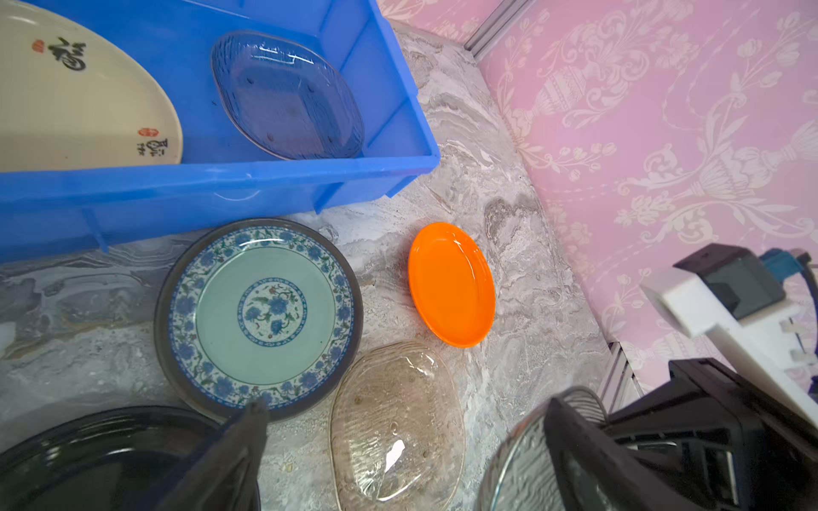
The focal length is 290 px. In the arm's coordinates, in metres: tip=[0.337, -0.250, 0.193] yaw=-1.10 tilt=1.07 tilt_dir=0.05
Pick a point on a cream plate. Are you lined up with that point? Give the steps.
Cream plate: pixel (86, 110)
Spot straight below the gripper: (275, 407)
Error right in the picture: about -0.162 m
Error up in the picture: about 0.175 m
Picture right, in the arm's axes = (cos(yaw), sin(yaw)) = (cos(-1.10), sin(-1.10)) = (0.454, -0.891)
Picture up, in the arm's axes = (-sin(yaw), cos(yaw)) = (0.891, 0.454)
Move = error right * picture right + error up * picture up = -0.162 * (0.454, -0.891) + 0.175 * (0.891, 0.454) = (0.082, 0.224) m
Target = tip + move = (0.337, -0.250) + (0.082, 0.224) = (0.419, -0.026) m
Length of the move = sqrt(0.082^2 + 0.224^2) = 0.239 m
Lined up (within 0.02 m)? 0.239 >= 0.02, so no
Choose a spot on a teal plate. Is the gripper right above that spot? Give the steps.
Teal plate: pixel (260, 322)
Spot straight below the gripper: (275, 407)
Error right in the picture: about -0.021 m
Error up in the picture: about 0.058 m
Picture right, in the arm's axes = (cos(yaw), sin(yaw)) = (cos(-1.10), sin(-1.10)) = (0.454, -0.891)
Picture up, in the arm's axes = (-sin(yaw), cos(yaw)) = (0.891, 0.454)
Move = error right * picture right + error up * picture up = -0.021 * (0.454, -0.891) + 0.058 * (0.891, 0.454) = (0.042, 0.045) m
Target = tip + move = (0.337, -0.250) + (0.042, 0.045) = (0.379, -0.205) m
Length of the move = sqrt(0.042^2 + 0.045^2) = 0.062 m
Lined up (within 0.02 m)? 0.062 >= 0.02, so no
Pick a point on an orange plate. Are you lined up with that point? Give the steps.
Orange plate: pixel (450, 274)
Spot straight below the gripper: (275, 407)
Error right in the picture: about 0.194 m
Error up in the picture: about 0.147 m
Picture right, in the arm's axes = (cos(yaw), sin(yaw)) = (cos(-1.10), sin(-1.10)) = (0.454, -0.891)
Picture up, in the arm's axes = (-sin(yaw), cos(yaw)) = (0.891, 0.454)
Move = error right * picture right + error up * picture up = 0.194 * (0.454, -0.891) + 0.147 * (0.891, 0.454) = (0.219, -0.106) m
Target = tip + move = (0.337, -0.250) + (0.219, -0.106) = (0.556, -0.356) m
Length of the move = sqrt(0.219^2 + (-0.106)^2) = 0.243 m
Lined up (within 0.02 m)? 0.243 >= 0.02, so no
